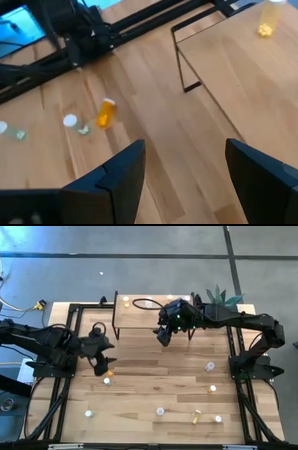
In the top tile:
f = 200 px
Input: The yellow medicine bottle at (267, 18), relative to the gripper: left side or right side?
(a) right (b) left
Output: a
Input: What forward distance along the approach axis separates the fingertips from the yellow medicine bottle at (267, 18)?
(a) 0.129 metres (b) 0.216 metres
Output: b
